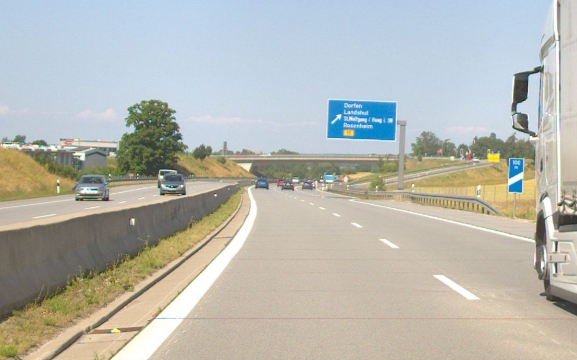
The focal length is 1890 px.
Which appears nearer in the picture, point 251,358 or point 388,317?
point 251,358

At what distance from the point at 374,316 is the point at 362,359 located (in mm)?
4536

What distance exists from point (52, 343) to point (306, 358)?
253 cm

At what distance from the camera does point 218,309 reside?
21.7 meters

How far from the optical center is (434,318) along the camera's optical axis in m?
20.1

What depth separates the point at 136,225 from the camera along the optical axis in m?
33.6

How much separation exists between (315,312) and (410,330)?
2431 mm

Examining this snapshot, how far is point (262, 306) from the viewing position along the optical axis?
2203 cm

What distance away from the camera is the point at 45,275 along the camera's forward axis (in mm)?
21773

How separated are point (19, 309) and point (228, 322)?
216 cm

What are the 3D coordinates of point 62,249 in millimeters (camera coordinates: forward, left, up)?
(23577, 2804, -861)

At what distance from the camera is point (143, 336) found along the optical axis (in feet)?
60.5

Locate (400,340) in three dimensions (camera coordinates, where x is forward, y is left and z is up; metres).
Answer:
(17.54, -1.04, -1.48)

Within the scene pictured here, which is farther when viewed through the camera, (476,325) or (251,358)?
(476,325)

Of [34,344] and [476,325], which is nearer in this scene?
[34,344]

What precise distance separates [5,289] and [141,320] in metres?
1.91

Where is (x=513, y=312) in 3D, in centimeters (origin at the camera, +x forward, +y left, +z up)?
(2104, -252, -148)

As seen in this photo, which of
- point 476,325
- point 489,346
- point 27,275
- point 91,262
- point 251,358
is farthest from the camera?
point 91,262

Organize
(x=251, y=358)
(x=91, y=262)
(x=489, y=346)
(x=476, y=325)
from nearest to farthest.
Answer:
(x=251, y=358) → (x=489, y=346) → (x=476, y=325) → (x=91, y=262)

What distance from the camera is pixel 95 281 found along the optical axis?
24.7m

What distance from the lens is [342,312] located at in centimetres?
2099

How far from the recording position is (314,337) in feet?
58.9

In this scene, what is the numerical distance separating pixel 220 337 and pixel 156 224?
1980 centimetres
